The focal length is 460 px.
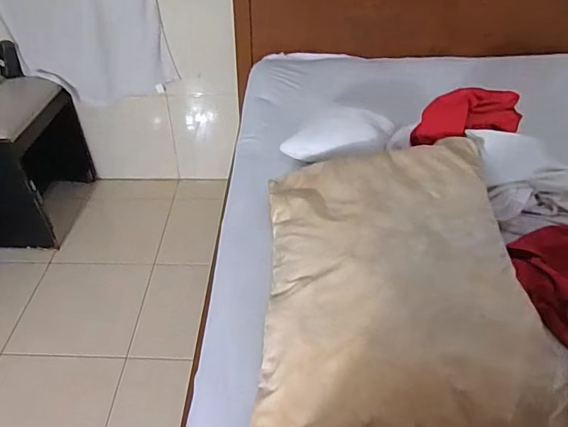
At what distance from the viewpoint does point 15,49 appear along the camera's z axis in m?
1.807

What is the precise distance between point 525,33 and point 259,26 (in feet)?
2.945

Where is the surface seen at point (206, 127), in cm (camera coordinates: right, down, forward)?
(-35.0, -38.3, 204.9)

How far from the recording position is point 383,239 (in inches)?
26.84

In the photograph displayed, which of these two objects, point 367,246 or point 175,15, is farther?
point 175,15

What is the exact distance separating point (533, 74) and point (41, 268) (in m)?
1.789

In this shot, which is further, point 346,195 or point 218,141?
point 218,141

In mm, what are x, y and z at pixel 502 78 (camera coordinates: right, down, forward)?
(631, -392, 1420)

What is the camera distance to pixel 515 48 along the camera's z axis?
1667 millimetres

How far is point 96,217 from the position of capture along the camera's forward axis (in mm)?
1940

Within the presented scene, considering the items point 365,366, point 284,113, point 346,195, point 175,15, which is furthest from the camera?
point 175,15

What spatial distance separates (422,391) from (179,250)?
1355 mm

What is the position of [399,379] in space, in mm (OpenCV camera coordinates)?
(136, 199, 558)

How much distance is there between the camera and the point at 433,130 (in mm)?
999

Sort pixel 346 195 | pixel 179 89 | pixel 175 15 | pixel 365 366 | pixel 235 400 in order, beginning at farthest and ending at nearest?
pixel 179 89, pixel 175 15, pixel 346 195, pixel 235 400, pixel 365 366

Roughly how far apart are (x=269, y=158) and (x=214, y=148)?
98.6 cm

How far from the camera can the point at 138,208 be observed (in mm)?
1968

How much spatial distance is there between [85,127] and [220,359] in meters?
1.648

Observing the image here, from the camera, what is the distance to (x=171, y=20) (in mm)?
1743

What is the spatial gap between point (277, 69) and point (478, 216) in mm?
993

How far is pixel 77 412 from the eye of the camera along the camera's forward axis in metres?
1.264

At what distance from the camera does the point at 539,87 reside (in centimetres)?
137.1

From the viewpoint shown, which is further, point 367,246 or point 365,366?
point 367,246
